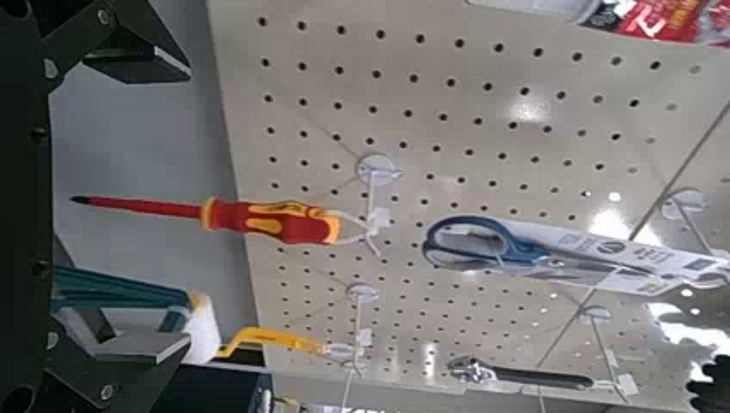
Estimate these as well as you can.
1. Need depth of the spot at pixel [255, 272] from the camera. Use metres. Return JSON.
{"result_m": 0.442}
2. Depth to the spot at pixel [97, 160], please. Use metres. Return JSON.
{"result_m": 0.392}
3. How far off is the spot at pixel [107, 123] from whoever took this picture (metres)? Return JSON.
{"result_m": 0.362}
